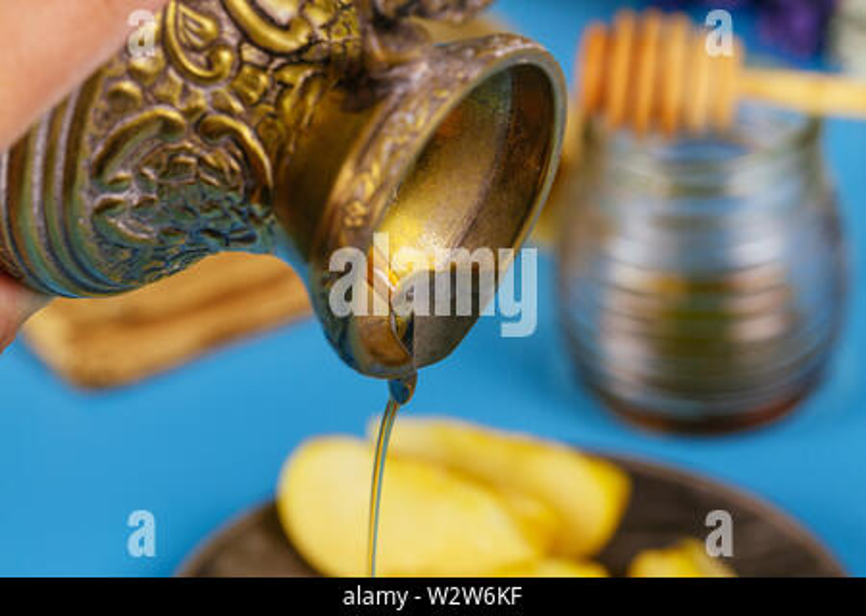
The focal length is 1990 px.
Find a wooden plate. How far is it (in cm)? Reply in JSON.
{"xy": [636, 532], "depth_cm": 49.6}
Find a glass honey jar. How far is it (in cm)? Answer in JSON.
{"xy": [701, 270], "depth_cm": 53.5}
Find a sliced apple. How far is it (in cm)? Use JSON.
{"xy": [407, 518], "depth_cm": 47.7}
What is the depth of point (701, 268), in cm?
53.5
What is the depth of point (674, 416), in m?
0.546
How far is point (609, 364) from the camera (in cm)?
54.7
